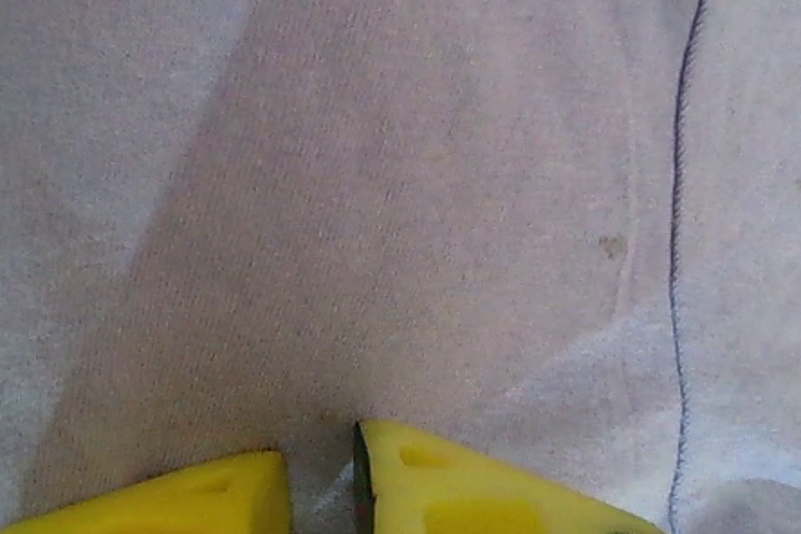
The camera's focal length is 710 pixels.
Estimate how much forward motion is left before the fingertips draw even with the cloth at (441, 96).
1.6 centimeters more.

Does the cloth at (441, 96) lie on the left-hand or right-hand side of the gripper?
Right, no doubt.

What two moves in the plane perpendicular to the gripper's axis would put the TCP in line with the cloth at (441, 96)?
Shift 1.6 centimeters to the right and 4.5 centimeters up.

